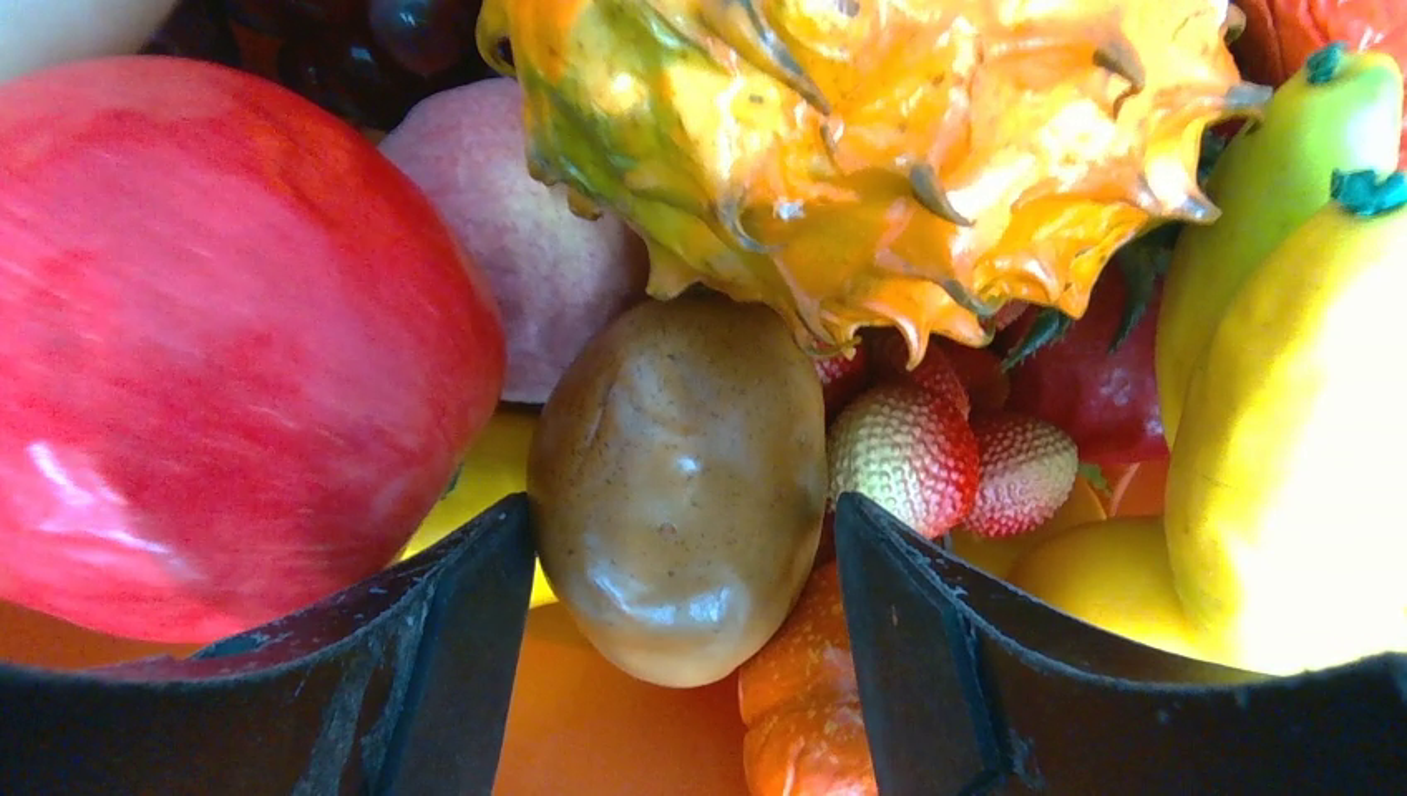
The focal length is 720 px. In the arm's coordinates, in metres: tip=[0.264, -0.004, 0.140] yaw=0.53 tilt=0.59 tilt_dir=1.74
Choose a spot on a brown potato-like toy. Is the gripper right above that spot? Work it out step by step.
Brown potato-like toy: pixel (681, 456)
Where the gripper would land: (684, 501)
Offset right in the image ~ -0.006 m
Offset up in the image ~ 0.020 m
Image right, in the arm's axes = (cos(yaw), sin(yaw)) = (cos(0.53), sin(0.53)) = (0.863, 0.506)
Image up, in the arm's axes = (-sin(yaw), cos(yaw)) = (-0.506, 0.863)
Move = offset right * image right + offset up * image up = -0.006 * (0.863, 0.506) + 0.020 * (-0.506, 0.863) = (-0.015, 0.014) m
Target = tip + move = (0.264, -0.004) + (-0.015, 0.014) = (0.249, 0.010) m
Length of the move = sqrt((-0.015)**2 + 0.014**2) = 0.021 m
Lined up (within 0.02 m)? 0.021 >= 0.02, so no
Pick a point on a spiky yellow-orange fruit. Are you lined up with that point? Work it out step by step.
Spiky yellow-orange fruit: pixel (896, 133)
Where the gripper would land: (684, 501)
Offset right in the image ~ 0.010 m
Offset up in the image ~ 0.070 m
Image right, in the arm's axes = (cos(yaw), sin(yaw)) = (cos(0.53), sin(0.53)) = (0.863, 0.506)
Image up, in the arm's axes = (-sin(yaw), cos(yaw)) = (-0.506, 0.863)
Move = offset right * image right + offset up * image up = 0.010 * (0.863, 0.506) + 0.070 * (-0.506, 0.863) = (-0.027, 0.065) m
Target = tip + move = (0.264, -0.004) + (-0.027, 0.065) = (0.237, 0.061) m
Length of the move = sqrt((-0.027)**2 + 0.065**2) = 0.070 m
Lined up (within 0.02 m)? 0.070 >= 0.02, so no
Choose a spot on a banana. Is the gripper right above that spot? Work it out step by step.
Banana: pixel (1278, 415)
Where the gripper would land: (684, 501)
Offset right in the image ~ 0.072 m
Offset up in the image ~ 0.034 m
Image right, in the arm's axes = (cos(yaw), sin(yaw)) = (cos(0.53), sin(0.53)) = (0.863, 0.506)
Image up, in the arm's axes = (-sin(yaw), cos(yaw)) = (-0.506, 0.863)
Move = offset right * image right + offset up * image up = 0.072 * (0.863, 0.506) + 0.034 * (-0.506, 0.863) = (0.045, 0.066) m
Target = tip + move = (0.264, -0.004) + (0.045, 0.066) = (0.309, 0.062) m
Length of the move = sqrt(0.045**2 + 0.066**2) = 0.080 m
Lined up (within 0.02 m)? 0.080 >= 0.02, so no
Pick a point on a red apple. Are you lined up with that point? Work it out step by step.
Red apple: pixel (216, 332)
Where the gripper would land: (684, 501)
Offset right in the image ~ -0.062 m
Offset up in the image ~ 0.048 m
Image right, in the arm's axes = (cos(yaw), sin(yaw)) = (cos(0.53), sin(0.53)) = (0.863, 0.506)
Image up, in the arm's axes = (-sin(yaw), cos(yaw)) = (-0.506, 0.863)
Move = offset right * image right + offset up * image up = -0.062 * (0.863, 0.506) + 0.048 * (-0.506, 0.863) = (-0.078, 0.010) m
Target = tip + move = (0.264, -0.004) + (-0.078, 0.010) = (0.186, 0.006) m
Length of the move = sqrt((-0.078)**2 + 0.010**2) = 0.079 m
Lined up (within 0.02 m)? 0.079 >= 0.02, so no
